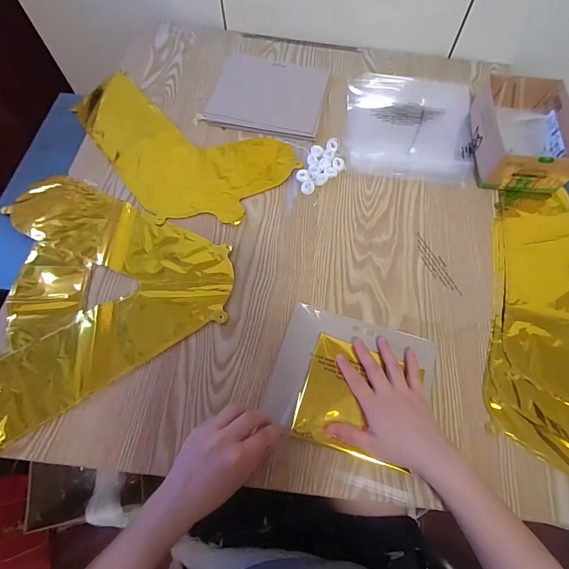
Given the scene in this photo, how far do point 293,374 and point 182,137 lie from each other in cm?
44.7

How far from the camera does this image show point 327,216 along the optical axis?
52.2 cm

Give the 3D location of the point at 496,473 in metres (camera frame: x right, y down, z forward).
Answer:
(0.244, 0.218, 0.366)

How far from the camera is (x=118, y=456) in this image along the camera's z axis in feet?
1.23

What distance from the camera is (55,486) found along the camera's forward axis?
819 mm

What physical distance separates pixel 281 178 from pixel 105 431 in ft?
1.40

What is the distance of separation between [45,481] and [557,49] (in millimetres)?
2023

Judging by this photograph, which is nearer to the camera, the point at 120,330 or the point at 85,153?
the point at 120,330

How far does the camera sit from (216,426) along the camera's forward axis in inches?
12.95

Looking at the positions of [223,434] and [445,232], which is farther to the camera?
[445,232]

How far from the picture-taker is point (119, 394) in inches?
16.01

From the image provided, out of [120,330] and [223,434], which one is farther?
[120,330]

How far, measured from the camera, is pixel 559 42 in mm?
1155

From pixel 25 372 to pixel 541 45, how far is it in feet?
5.78

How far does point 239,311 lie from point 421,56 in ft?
2.21

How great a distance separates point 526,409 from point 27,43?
4.805 feet

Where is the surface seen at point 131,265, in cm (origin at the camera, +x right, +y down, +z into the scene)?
(-21.2, -2.5, 48.0)

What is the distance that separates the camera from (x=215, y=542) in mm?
469

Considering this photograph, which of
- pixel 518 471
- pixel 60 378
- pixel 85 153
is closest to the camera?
pixel 518 471

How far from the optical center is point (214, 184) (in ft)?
1.81

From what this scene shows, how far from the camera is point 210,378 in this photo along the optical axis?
16.33 inches

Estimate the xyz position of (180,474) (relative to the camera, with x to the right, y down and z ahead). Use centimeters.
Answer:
(-10.0, 18.3, 31.9)

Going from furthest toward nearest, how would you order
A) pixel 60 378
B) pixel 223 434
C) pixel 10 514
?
pixel 10 514 > pixel 60 378 > pixel 223 434
